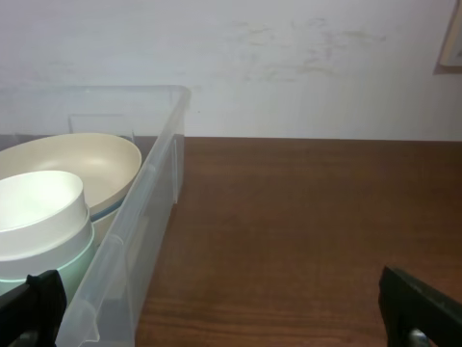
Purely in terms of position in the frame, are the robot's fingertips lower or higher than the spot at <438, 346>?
Higher.

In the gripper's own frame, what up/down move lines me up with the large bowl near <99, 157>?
8.8 centimetres down.

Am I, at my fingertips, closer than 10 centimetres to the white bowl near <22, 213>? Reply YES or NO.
NO.

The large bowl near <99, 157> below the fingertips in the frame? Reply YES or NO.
NO.

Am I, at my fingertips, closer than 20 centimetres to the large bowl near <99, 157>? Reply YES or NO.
NO.

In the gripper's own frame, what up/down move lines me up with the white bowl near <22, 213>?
7.0 centimetres down.

